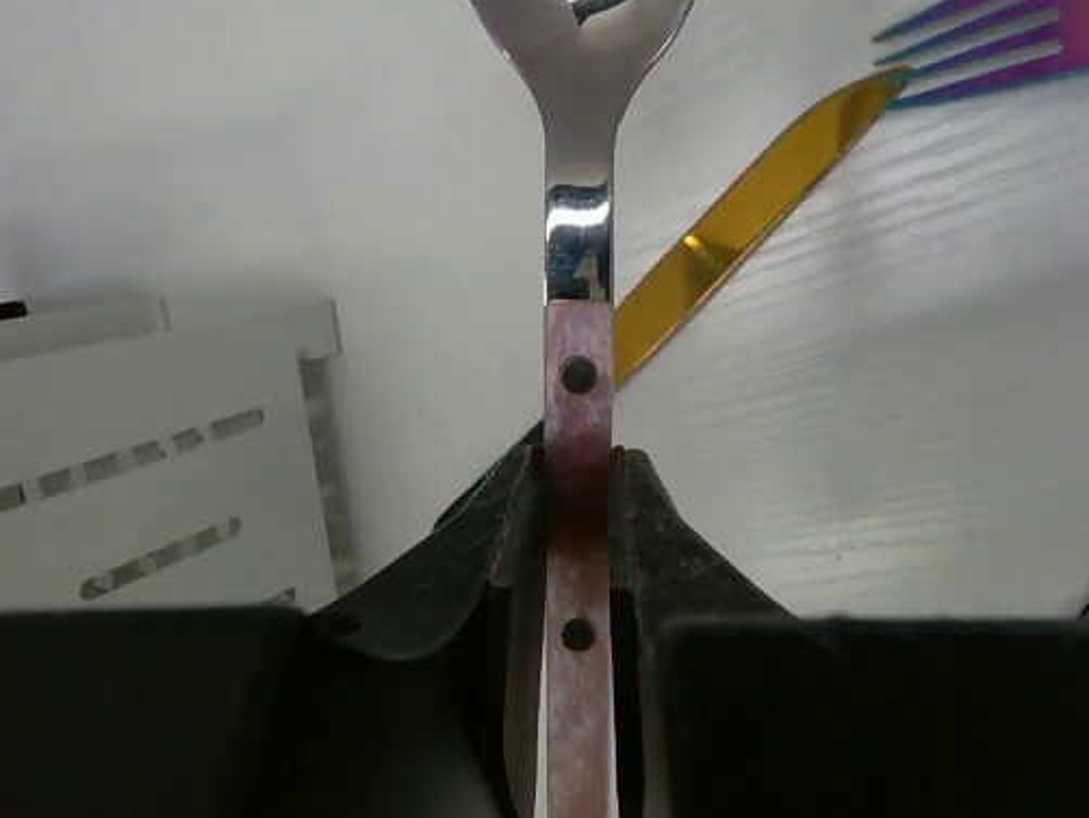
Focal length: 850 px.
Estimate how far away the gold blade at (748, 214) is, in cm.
20.9
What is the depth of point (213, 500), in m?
0.252
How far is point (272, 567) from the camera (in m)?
0.270
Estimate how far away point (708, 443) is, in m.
0.228
